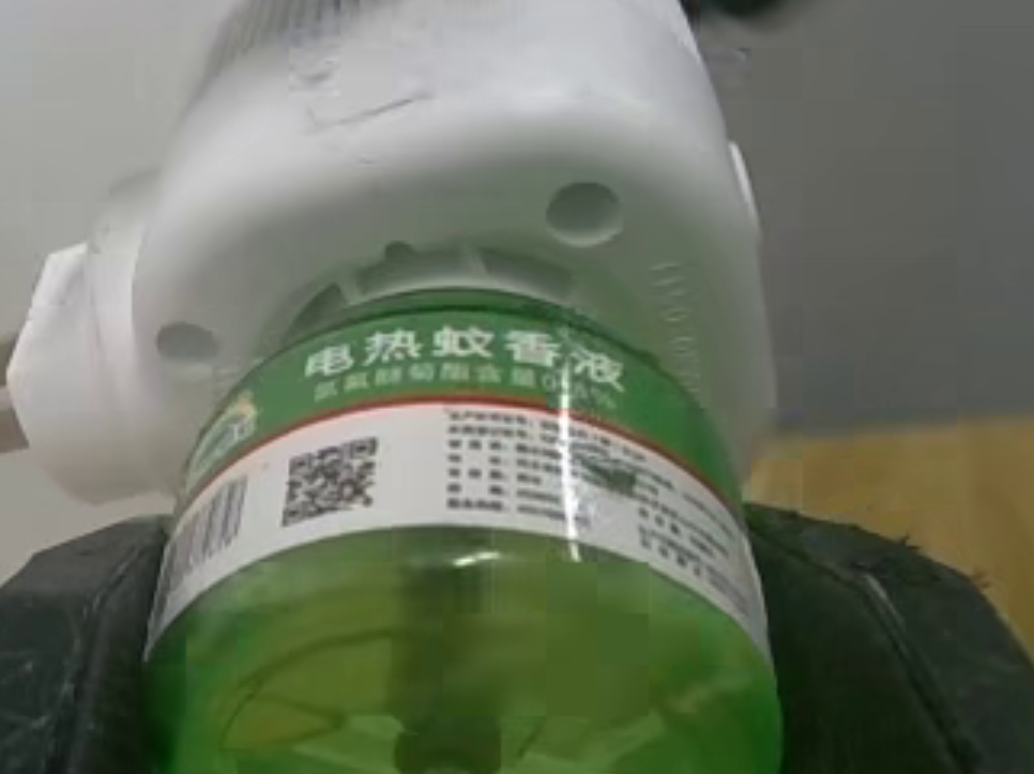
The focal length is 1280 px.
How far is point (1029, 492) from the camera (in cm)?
48.9
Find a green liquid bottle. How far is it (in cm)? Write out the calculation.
Pixel: (457, 650)
Endpoints: (158, 605), (759, 605)
Apparent size = 759 - 158 = 601 px
Real size ~ 3.7 cm
Depth = focal length * real size / apparent size = 1280 * 3.7 / 601 = 7.9 cm
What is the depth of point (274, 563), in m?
0.074
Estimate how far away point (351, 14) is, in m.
0.102
